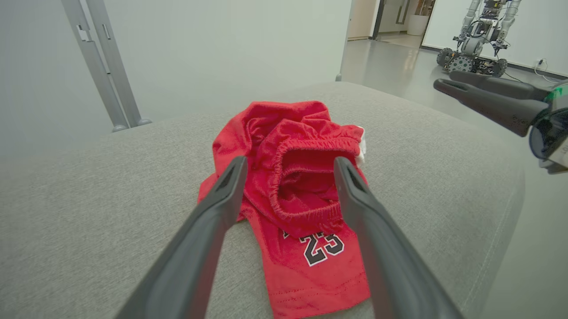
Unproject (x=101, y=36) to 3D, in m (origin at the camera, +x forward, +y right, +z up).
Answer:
(0.513, -0.449, 0.289)

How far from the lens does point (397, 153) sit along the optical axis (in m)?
0.33

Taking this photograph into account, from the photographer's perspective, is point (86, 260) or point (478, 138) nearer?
point (86, 260)

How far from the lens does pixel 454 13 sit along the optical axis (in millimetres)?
2773

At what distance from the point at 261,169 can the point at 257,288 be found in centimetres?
9.6

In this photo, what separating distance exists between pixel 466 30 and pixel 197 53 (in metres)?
2.69

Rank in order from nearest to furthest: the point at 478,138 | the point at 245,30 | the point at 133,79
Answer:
1. the point at 478,138
2. the point at 133,79
3. the point at 245,30

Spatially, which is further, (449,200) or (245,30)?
(245,30)

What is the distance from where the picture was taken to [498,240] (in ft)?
0.78

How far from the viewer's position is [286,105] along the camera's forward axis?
0.20 metres

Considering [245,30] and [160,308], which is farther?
[245,30]

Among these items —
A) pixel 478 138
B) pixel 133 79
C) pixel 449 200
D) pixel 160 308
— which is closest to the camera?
pixel 160 308

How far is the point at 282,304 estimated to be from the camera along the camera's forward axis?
0.507ft

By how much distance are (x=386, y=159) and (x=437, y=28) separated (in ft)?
12.60

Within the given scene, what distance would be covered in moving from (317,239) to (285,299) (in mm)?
59

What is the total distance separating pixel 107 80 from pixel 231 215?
0.69 meters

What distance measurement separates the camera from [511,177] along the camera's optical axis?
32.2 centimetres

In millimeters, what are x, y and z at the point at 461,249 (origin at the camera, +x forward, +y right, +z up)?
(221, 187, -102)

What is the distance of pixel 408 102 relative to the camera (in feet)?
1.76

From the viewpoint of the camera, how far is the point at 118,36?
0.53 m

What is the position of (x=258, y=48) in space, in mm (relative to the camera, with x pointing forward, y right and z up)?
(801, -94, 387)

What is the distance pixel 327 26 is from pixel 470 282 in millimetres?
1036

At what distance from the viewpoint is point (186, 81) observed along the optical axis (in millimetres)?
692
